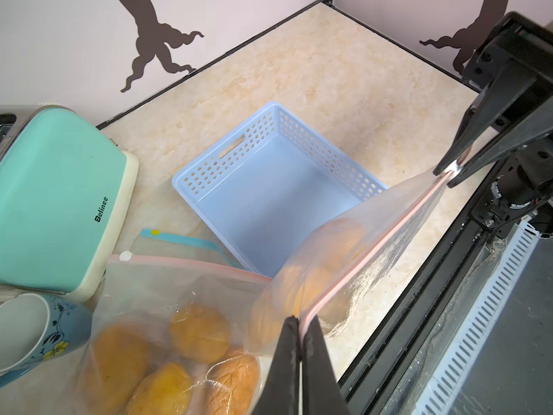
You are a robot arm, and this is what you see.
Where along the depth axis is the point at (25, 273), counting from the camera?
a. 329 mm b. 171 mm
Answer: a. 329 mm
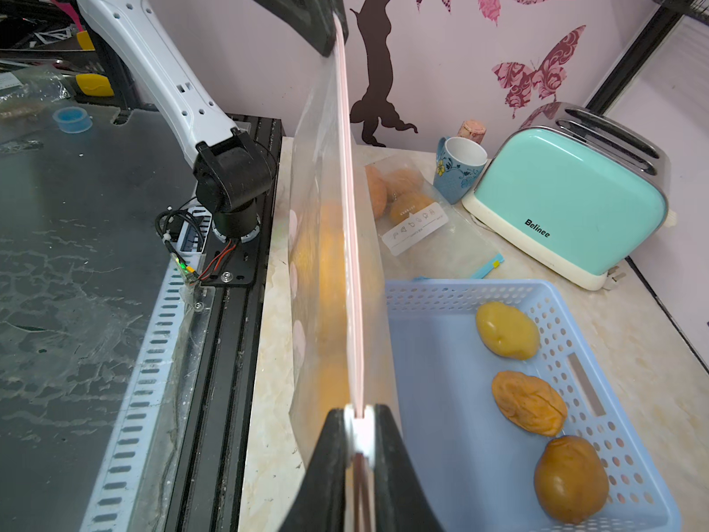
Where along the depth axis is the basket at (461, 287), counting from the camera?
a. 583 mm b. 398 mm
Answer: b. 398 mm
